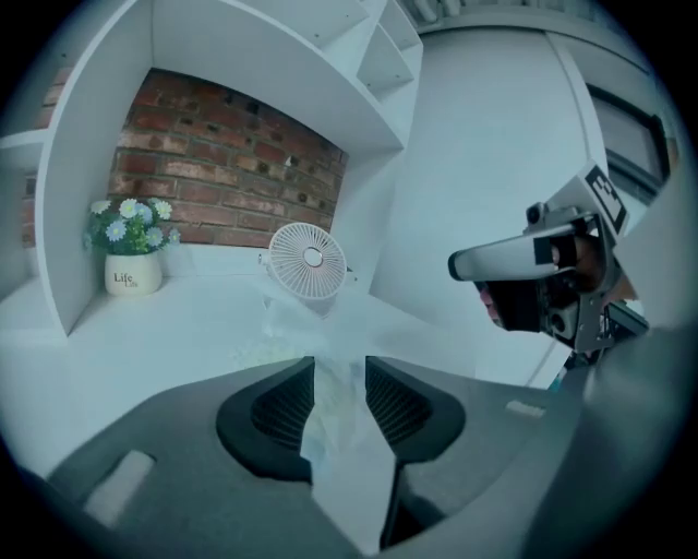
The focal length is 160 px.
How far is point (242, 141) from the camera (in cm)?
35.6
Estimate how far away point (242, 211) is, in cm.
44.6
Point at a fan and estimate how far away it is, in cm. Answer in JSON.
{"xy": [307, 261], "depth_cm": 27.3}
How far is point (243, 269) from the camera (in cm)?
43.7
